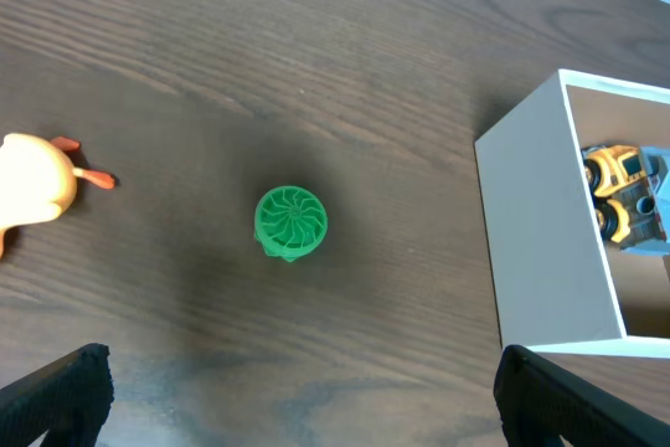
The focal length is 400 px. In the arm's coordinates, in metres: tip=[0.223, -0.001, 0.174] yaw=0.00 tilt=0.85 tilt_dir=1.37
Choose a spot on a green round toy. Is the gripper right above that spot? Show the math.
Green round toy: at (290, 217)
Going straight down, the gripper lands at: (235, 376)
Gap right in the image ≈ 0.030 m
Gap up in the image ≈ 0.104 m
Image right, in the arm's axes = (cos(yaw), sin(yaw)) = (cos(0.00), sin(0.00)) = (1.000, 0.000)
Image up, in the arm's axes = (-sin(yaw), cos(yaw)) = (0.000, 1.000)
Move = gap right × image right + gap up × image up = 0.030 × (1.000, 0.000) + 0.104 × (0.000, 1.000) = (0.030, 0.104) m
Target = tip + move = (0.223, -0.001) + (0.030, 0.104) = (0.253, 0.103) m
Distance to move = √(0.030² + 0.104²) = 0.108 m
Lined up (within 0.02 m)? 0.108 ≥ 0.02, so no
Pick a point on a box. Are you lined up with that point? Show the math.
Box: at (591, 299)
Going straight down, the gripper lands at: (235, 376)
Gap right in the image ≈ 0.195 m
Gap up in the image ≈ 0.042 m
Image right, in the arm's axes = (cos(yaw), sin(yaw)) = (cos(0.00), sin(0.00)) = (1.000, 0.000)
Image up, in the arm's axes = (-sin(yaw), cos(yaw)) = (0.000, 1.000)
Move = gap right × image right + gap up × image up = 0.195 × (1.000, 0.000) + 0.042 × (0.000, 1.000) = (0.195, 0.042) m
Target = tip + move = (0.223, -0.001) + (0.195, 0.042) = (0.418, 0.041) m
Distance to move = √(0.195² + 0.042²) = 0.199 m
Lined up (within 0.02 m)? 0.199 ≥ 0.02, so no
